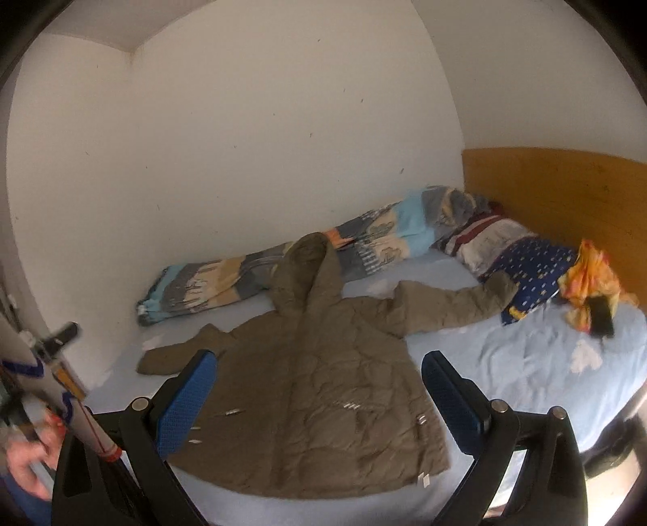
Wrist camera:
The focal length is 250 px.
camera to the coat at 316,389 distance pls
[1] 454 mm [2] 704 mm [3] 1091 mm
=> [1] 454 mm
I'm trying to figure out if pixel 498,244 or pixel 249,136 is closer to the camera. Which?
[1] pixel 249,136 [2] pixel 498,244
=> [2] pixel 498,244
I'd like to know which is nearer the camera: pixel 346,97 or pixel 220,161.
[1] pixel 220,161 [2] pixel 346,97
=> [2] pixel 346,97
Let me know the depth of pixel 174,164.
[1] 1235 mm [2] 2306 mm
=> [1] 1235 mm
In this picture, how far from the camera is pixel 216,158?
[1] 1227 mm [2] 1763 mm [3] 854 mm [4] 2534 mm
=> [1] 1227 mm
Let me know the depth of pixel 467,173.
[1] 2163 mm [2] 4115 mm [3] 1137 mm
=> [3] 1137 mm
